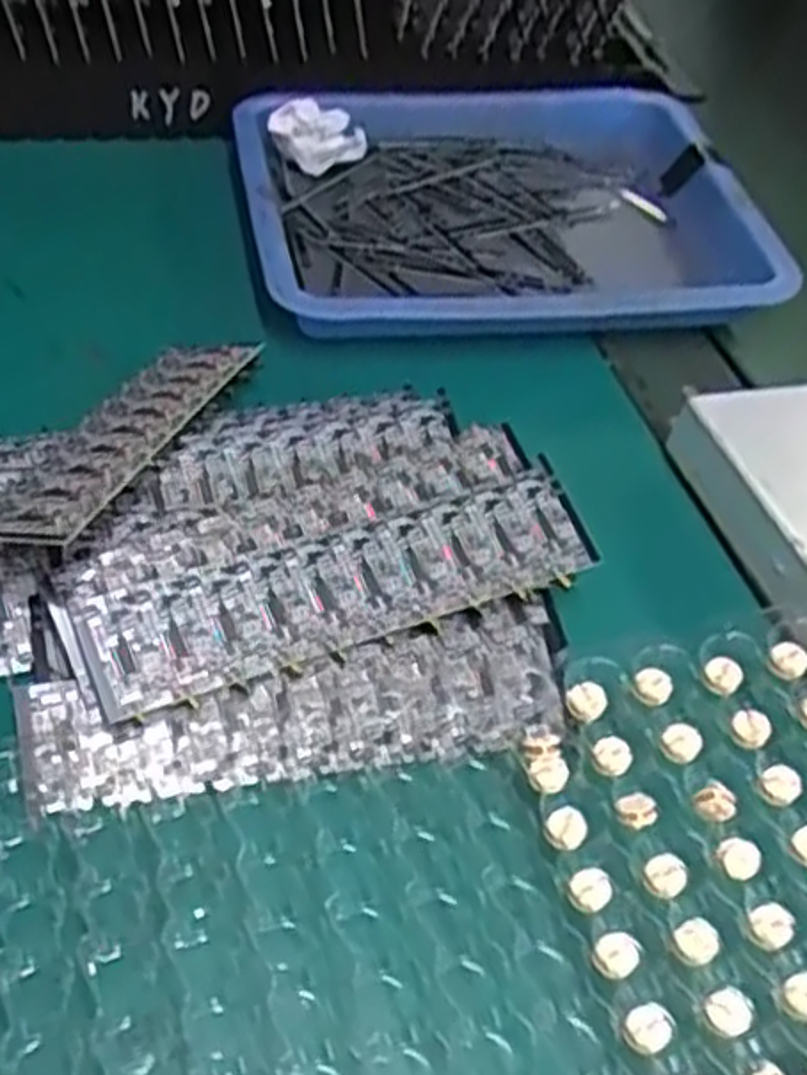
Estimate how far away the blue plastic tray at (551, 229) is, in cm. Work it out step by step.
Edges: (250, 229), (766, 218)
Physical size ≈ 22.8 cm
Size in pixels = √((766 - 250)² + (229 - 218)²) = 516 px
Focal length ≈ 1150 px
Distance = focal length · physical size / size in pixels = 1150 · 22.8 / 516 = 50.8 cm
